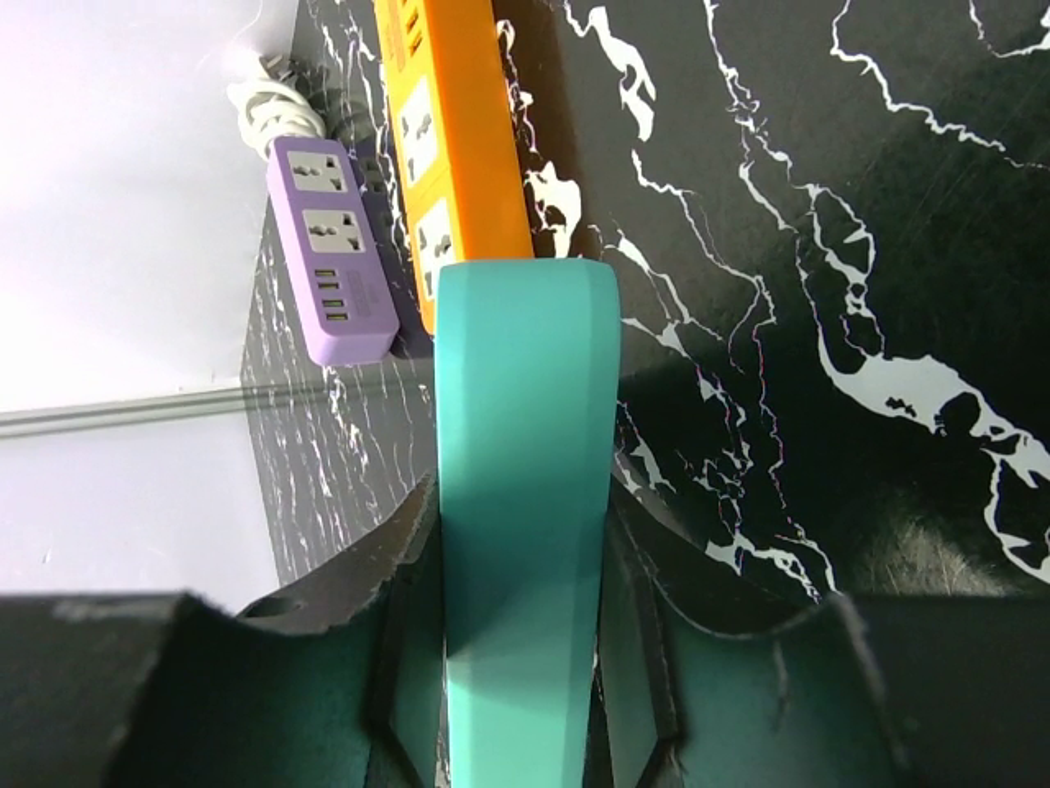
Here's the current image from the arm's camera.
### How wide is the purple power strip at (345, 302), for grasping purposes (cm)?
around 5.4 centimeters

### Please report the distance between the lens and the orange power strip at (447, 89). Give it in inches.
around 9.6 inches

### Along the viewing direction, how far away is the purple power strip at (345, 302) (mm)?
around 377 millimeters

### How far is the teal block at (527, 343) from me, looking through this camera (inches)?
around 4.1 inches

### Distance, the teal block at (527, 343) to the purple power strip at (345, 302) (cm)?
around 29.8 centimeters

